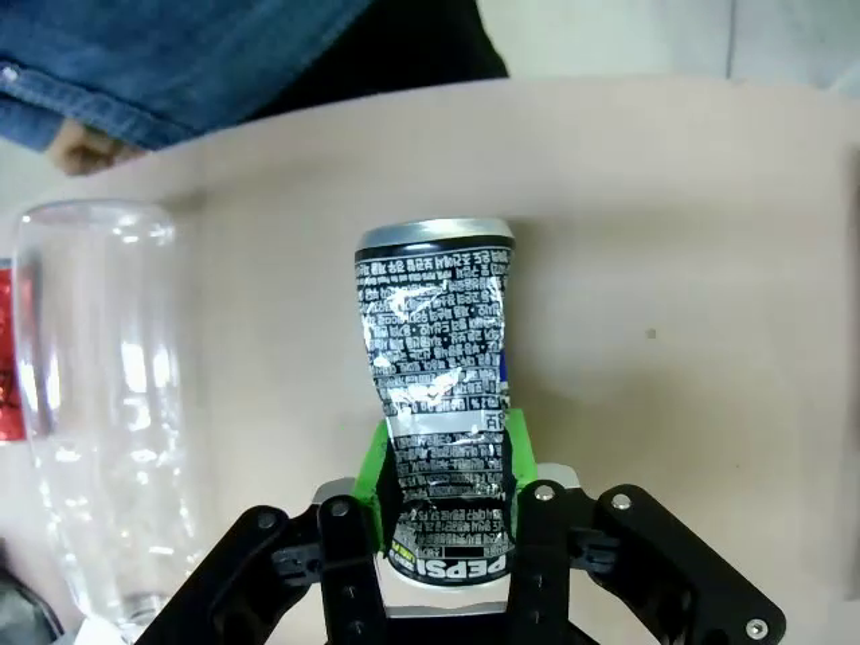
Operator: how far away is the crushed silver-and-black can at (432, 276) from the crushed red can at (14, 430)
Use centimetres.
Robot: Approx. 31.2 cm
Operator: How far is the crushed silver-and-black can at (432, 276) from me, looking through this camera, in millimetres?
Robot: Approx. 139 mm
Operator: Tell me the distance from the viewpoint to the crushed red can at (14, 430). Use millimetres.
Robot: Approx. 241 mm
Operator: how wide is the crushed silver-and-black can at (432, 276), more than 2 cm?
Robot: Yes
